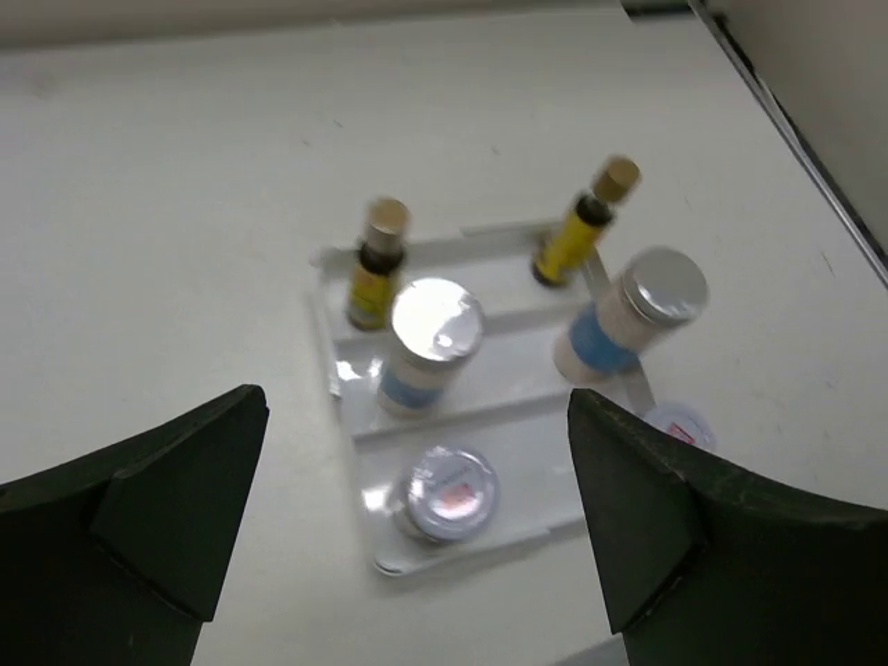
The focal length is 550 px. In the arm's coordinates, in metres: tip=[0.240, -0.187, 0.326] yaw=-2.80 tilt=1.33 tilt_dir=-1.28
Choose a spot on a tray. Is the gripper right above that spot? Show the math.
Tray: at (504, 408)
Where the gripper would land: (355, 527)
Error right in the picture ≈ 0.123 m
Error up in the picture ≈ 0.102 m
Picture right, in the arm's axes = (cos(yaw), sin(yaw)) = (cos(-2.80), sin(-2.80)) = (-0.942, -0.335)
Picture up, in the arm's axes = (-sin(yaw), cos(yaw)) = (0.335, -0.942)
Move = error right × picture right + error up × picture up = 0.123 × (-0.942, -0.335) + 0.102 × (0.335, -0.942) = (-0.082, -0.137) m
Target = tip + move = (0.240, -0.187) + (-0.082, -0.137) = (0.158, -0.324) m
Length of the move = √((-0.082)² + (-0.137)²) = 0.160 m
Lined up (within 0.02 m)? 0.160 ≥ 0.02, so no
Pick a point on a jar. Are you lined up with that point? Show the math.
Jar: at (658, 294)
Where the gripper would land: (355, 527)
Error right in the picture ≈ 0.189 m
Error up in the picture ≈ 0.139 m
Picture right, in the arm's axes = (cos(yaw), sin(yaw)) = (cos(-2.80), sin(-2.80)) = (-0.942, -0.335)
Picture up, in the arm's axes = (-sin(yaw), cos(yaw)) = (0.335, -0.942)
Move = error right × picture right + error up × picture up = 0.189 × (-0.942, -0.335) + 0.139 × (0.335, -0.942) = (-0.131, -0.194) m
Target = tip + move = (0.240, -0.187) + (-0.131, -0.194) = (0.109, -0.381) m
Length of the move = √((-0.131)² + (-0.194)²) = 0.234 m
Lined up (within 0.02 m)? 0.234 ≥ 0.02, so no
